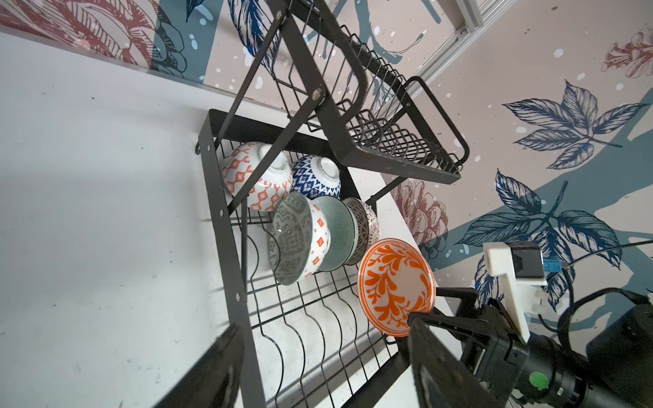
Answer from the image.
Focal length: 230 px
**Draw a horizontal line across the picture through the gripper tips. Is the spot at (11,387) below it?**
Yes.

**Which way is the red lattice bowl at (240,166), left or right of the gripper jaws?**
Left, as far as I can tell.

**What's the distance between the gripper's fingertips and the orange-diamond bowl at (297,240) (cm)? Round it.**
Close to 21 centimetres.

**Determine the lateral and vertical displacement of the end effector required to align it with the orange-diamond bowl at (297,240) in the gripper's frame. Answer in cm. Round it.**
It's 4 centimetres to the left and 9 centimetres down.

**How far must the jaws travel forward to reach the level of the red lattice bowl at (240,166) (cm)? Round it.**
Approximately 25 centimetres.

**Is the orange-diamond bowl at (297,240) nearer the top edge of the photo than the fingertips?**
Yes.

